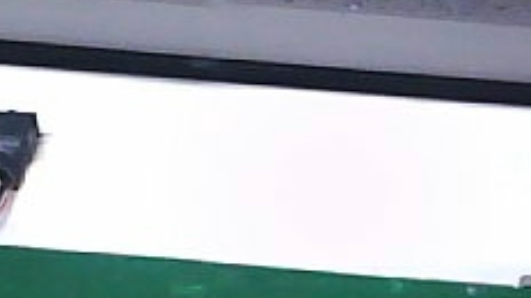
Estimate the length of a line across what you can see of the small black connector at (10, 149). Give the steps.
Real size ≈ 3.2 cm
Opposite edges: (2, 179), (20, 112)
Apparent size = √((20 − 2)² + (179 − 112)²) = 69 px
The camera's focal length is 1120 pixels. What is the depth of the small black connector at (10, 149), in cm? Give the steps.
Depth = focal length × real size / apparent size = 1120 × 3.2 / 69 = 51.9 cm
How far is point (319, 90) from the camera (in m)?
0.563
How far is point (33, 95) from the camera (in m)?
0.559
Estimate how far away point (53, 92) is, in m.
0.561
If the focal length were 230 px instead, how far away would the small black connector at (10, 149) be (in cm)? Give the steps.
Depth = focal length × real size / apparent size = 230 × 3.2 / 69 = 10.7 cm
